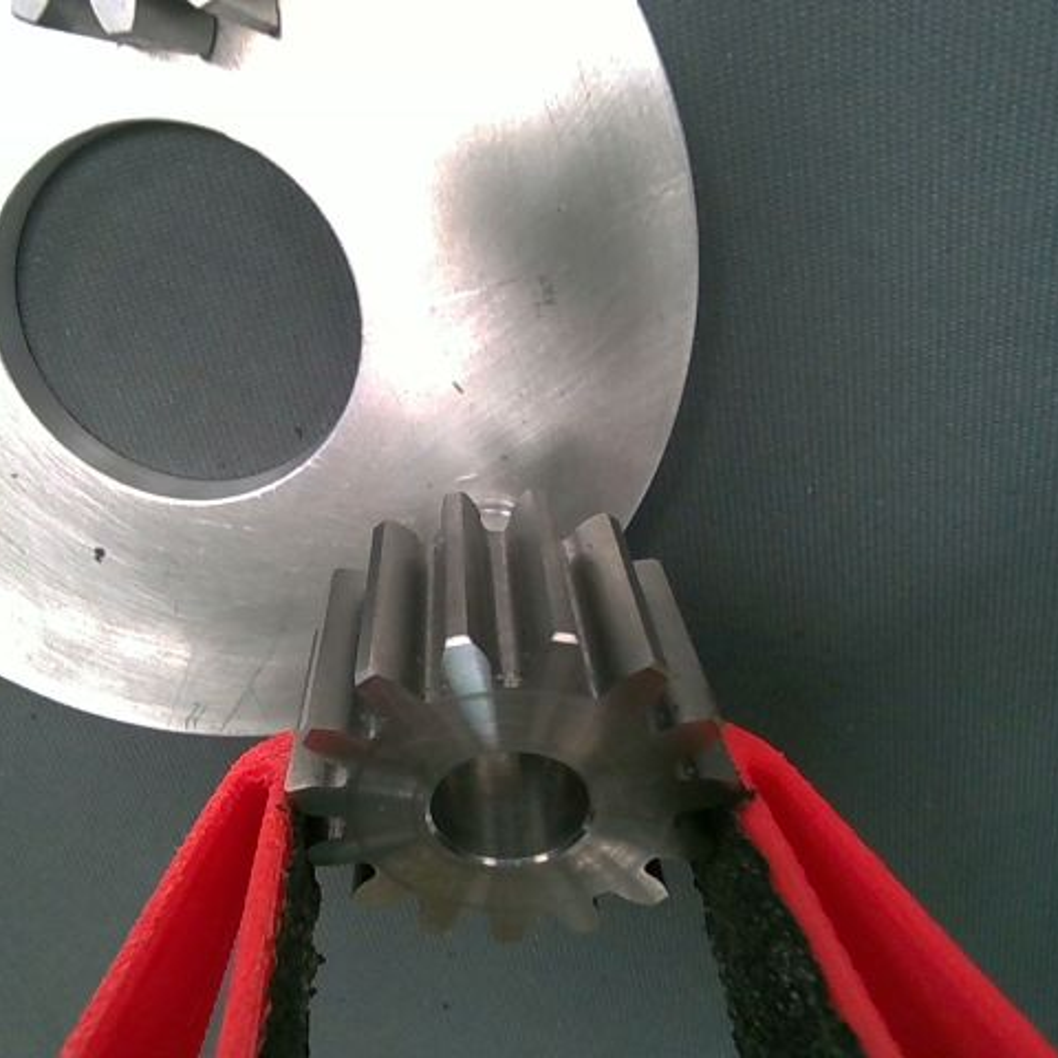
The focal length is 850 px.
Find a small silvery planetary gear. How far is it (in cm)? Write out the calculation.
Location: (508, 748)
Endpoints: (288, 786), (693, 656)
Apparent size = sqrt((693 - 288)**2 + (786 - 656)**2) = 425 px
Actual size ~ 3.9 cm
Distance = focal length * actual size / apparent size = 850 * 3.9 / 425 = 7.8 cm
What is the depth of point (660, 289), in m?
0.106
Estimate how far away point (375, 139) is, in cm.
9.9
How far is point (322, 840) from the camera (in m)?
0.082
